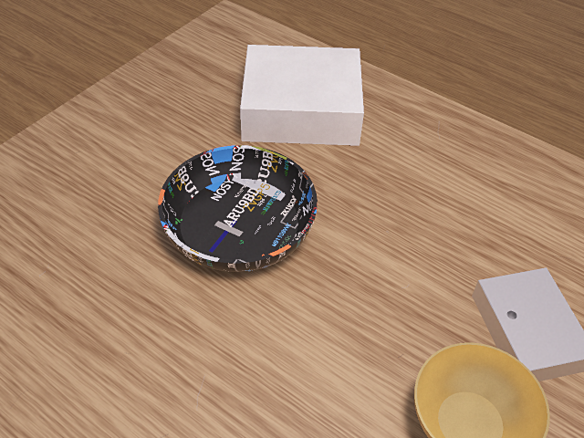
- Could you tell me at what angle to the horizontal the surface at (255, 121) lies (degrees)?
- 90 degrees
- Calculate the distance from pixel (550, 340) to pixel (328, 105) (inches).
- 11.3 in
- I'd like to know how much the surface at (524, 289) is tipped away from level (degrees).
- 0 degrees
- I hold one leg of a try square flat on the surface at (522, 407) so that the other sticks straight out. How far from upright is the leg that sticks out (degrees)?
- 52 degrees
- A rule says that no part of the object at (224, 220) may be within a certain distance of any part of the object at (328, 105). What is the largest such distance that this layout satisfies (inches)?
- 1.5 in
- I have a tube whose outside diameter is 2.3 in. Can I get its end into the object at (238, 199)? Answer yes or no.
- yes
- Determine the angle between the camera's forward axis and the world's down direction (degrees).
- 41 degrees
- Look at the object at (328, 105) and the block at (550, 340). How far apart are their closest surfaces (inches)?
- 7.6 in
